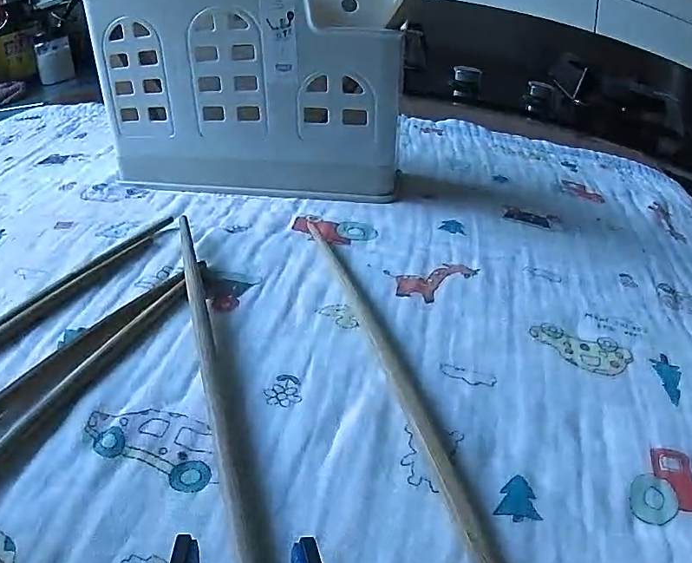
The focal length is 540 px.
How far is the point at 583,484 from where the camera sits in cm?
16.0

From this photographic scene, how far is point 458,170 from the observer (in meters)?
0.39

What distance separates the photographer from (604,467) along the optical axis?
6.61 inches

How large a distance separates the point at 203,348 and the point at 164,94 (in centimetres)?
19.1

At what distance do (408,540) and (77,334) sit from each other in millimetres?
159

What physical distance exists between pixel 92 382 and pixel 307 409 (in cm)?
8.2

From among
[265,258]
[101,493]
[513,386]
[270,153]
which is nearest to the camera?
[101,493]

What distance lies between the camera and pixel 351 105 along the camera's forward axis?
0.30 metres

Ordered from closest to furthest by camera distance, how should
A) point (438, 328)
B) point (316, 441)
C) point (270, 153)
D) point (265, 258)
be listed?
point (316, 441) → point (438, 328) → point (265, 258) → point (270, 153)

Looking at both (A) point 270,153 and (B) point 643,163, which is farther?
(B) point 643,163

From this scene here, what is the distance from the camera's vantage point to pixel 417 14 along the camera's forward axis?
1014 mm

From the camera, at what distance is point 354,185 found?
1.065ft

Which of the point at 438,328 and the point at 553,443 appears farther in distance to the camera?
the point at 438,328

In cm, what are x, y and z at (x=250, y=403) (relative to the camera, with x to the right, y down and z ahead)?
(-3.3, 4.2, 17.9)

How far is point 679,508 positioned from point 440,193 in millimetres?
242

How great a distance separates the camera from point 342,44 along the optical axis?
0.28 metres

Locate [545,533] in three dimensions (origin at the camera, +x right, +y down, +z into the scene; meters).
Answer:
(0.065, 0.072, 0.144)

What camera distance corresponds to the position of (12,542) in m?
0.12

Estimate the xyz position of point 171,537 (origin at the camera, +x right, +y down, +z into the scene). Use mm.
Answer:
(-48, 71, 132)

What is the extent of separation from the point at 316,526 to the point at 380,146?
0.23 m

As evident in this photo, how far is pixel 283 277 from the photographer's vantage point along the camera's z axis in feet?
0.81

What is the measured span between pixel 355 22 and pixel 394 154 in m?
0.09

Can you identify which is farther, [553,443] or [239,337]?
[239,337]
